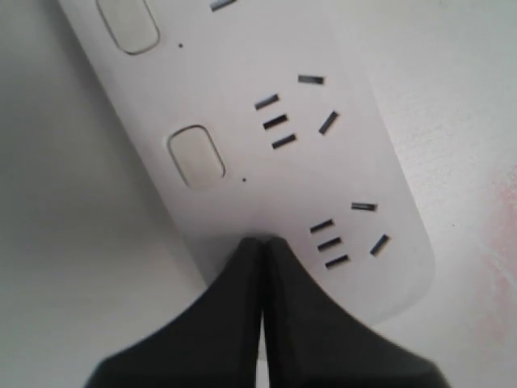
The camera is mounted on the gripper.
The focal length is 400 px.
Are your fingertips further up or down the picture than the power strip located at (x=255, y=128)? down
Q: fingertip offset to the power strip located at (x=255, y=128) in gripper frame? left: 0.1 in, then up: 1.8 in, then forward: 0.4 in
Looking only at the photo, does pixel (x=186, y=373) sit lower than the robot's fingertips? yes
